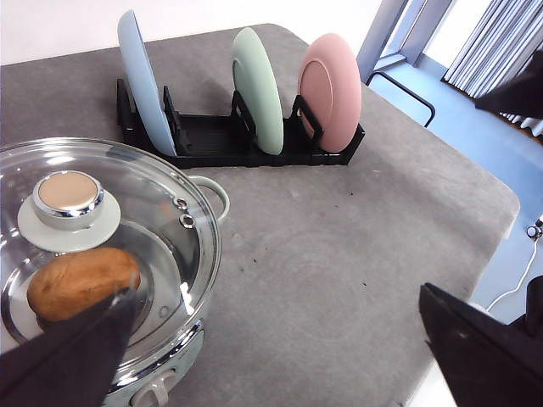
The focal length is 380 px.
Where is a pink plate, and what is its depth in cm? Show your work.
Pixel: (328, 80)
Edges: (313, 43), (352, 138)
Size in pixels = √((352 - 313)² + (138 - 43)²) = 103 px
Real size ≈ 17.4 cm
Depth = focal length · real size / size in pixels = 380 · 17.4 / 103 = 64.2 cm
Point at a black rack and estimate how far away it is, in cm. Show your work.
Pixel: (208, 140)
Edges: (235, 165), (241, 98)
Size in pixels = √((241 - 235)² + (165 - 98)²) = 67 px
Real size ≈ 11.6 cm
Depth = focal length · real size / size in pixels = 380 · 11.6 / 67 = 65.8 cm
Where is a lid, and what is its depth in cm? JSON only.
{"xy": [165, 226], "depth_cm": 44.5}
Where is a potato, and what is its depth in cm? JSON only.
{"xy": [74, 281], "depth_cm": 34.3}
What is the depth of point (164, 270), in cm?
44.8
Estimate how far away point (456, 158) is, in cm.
90.9
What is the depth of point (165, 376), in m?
0.31
